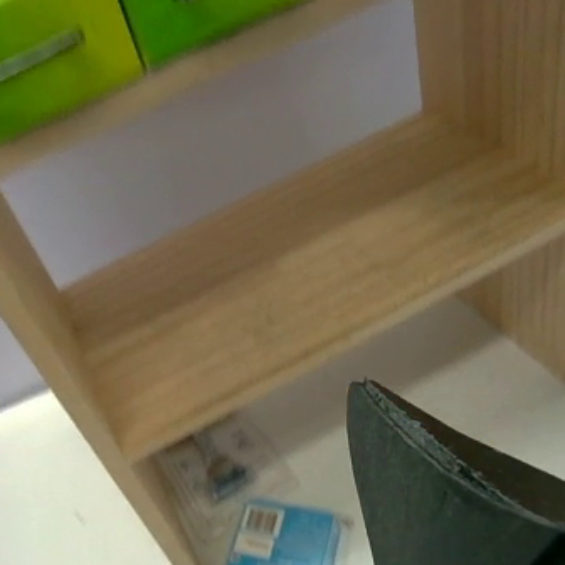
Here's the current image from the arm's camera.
(1) How far off are the gripper fingertips from the box located at (2, 32) in centimeters?
Solution: Roughly 18 centimetres
